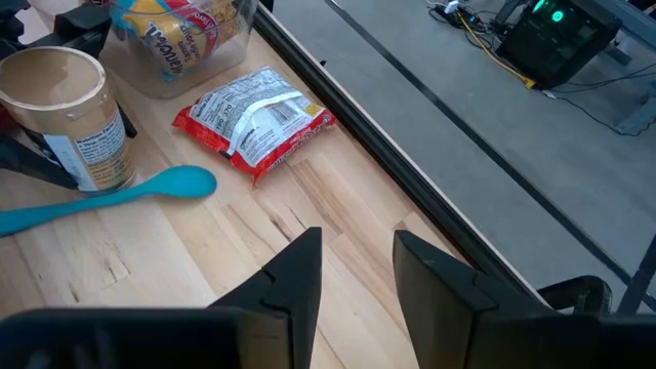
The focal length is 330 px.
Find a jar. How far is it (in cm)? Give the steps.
Position in the image: (67, 113)
Edge pixels: (45, 138), (107, 80)
Size in the image = sqrt((107 - 45)**2 + (138 - 80)**2) = 85 px
Real size ~ 5.4 cm
Depth = focal length * real size / size in the image = 330 * 5.4 / 85 = 21.0 cm
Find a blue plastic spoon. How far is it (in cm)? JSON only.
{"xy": [114, 198], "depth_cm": 28.8}
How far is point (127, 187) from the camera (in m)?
0.30
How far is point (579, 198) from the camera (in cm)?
188.0
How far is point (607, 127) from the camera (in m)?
2.40
